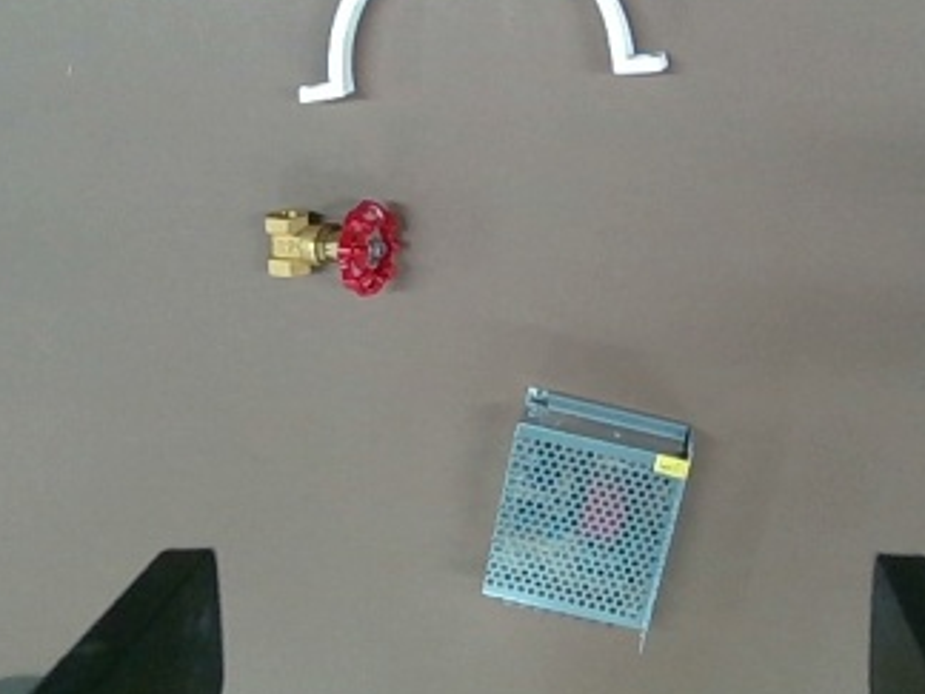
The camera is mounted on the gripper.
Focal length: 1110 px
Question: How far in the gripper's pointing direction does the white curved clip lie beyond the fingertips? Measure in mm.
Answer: 432 mm

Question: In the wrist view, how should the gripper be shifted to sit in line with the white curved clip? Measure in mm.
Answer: Right: 16 mm; up: 95 mm

